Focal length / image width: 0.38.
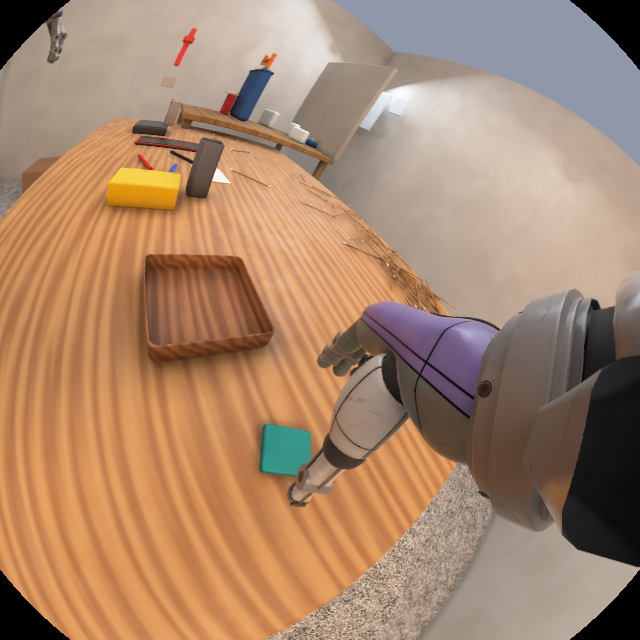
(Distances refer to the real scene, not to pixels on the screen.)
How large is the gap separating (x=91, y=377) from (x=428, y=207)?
2.286m

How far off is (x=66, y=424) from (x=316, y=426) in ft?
0.820

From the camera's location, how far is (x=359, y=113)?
4.217 feet

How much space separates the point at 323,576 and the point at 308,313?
1.102 ft

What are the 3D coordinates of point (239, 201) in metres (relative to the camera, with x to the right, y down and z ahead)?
(-0.195, -0.287, 0.524)

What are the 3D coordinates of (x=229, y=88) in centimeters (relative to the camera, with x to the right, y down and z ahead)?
(-88.2, -225.6, 150.1)

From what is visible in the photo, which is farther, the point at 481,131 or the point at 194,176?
the point at 481,131

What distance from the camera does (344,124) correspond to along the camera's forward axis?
1.399 m

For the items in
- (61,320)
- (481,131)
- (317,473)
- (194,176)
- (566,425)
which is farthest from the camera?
(481,131)

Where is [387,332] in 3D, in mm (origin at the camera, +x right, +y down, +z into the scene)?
(28, 5, 99)

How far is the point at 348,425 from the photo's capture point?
0.090 m

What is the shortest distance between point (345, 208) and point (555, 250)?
155.0cm

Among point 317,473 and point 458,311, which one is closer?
point 317,473

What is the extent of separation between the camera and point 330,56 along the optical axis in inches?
60.37

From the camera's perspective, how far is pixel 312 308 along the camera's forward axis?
38.1 centimetres

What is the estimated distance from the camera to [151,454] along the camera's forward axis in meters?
0.145

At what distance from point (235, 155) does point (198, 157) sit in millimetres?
606

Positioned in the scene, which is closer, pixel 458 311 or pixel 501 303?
pixel 501 303

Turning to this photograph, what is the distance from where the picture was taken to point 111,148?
432mm

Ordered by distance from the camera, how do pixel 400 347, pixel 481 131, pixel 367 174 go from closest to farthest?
1. pixel 400 347
2. pixel 481 131
3. pixel 367 174

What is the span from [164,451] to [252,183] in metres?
0.737

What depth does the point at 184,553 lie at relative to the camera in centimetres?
10.3

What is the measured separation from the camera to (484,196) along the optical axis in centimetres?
144.4
